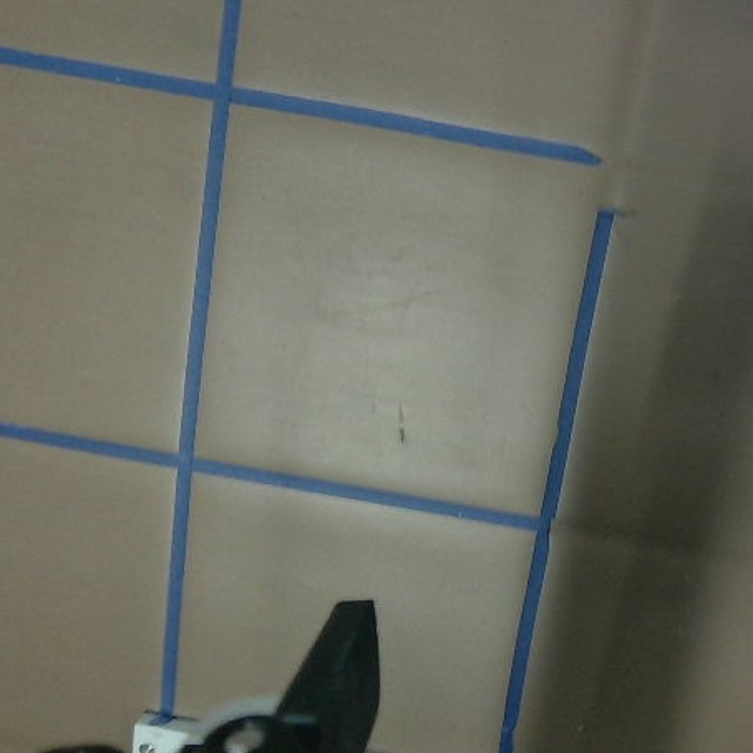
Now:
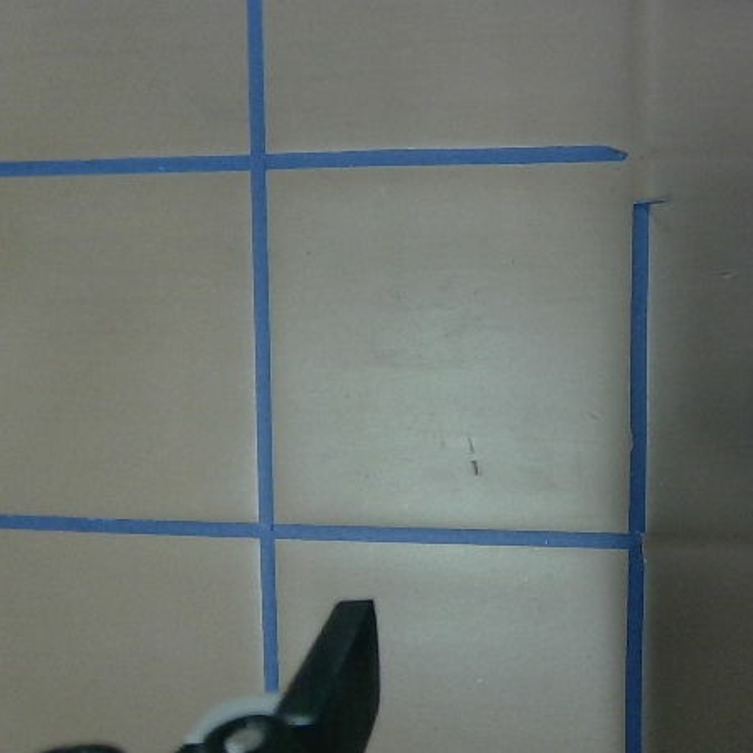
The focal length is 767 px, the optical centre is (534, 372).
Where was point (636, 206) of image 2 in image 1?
[600, 214]
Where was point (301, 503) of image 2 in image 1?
[222, 441]
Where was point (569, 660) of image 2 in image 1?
[463, 625]
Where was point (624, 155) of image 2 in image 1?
[598, 160]
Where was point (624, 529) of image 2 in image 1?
[536, 513]
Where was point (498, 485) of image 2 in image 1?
[422, 456]
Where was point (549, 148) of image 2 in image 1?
[526, 137]
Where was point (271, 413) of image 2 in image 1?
[204, 350]
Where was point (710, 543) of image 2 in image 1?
[612, 541]
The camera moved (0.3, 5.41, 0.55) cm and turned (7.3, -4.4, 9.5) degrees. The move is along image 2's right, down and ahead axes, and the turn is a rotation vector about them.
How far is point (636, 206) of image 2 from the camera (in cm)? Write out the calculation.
Same point in image 1: (600, 214)
Lens distortion: small
Corrected for the turn = (600, 214) rotated by (-7.3, 4.4, -9.5) degrees = (639, 299)
Shift in y = 299 - 206 = 93 px
Pixels from centre = 299 - 372 = -73 px
Depth = (focal length * move down - pixels from centre * move ahead) / shift = (767 * 5.41 - (-73) * 0.55) / 93 = (4149.47 - (-40.15)) / 93 = 4189.62 / 93 = 45.0 cm
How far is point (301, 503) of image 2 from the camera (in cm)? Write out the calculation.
Same point in image 1: (222, 441)
Lens distortion: small
Corrected for the turn = (222, 441) rotated by (-7.3, 4.4, -9.5) degrees = (306, 584)
Shift in y = 584 - 503 = 81 px
Pixels from centre = 584 - 372 = 212 px
Depth = (focal length * move down - pixels from centre * move ahead) / shift = (767 * 5.41 - 212 * 0.55) / 81 = (4149.47 - 116.6) / 81 = 4032.87 / 81 = 49.8 cm
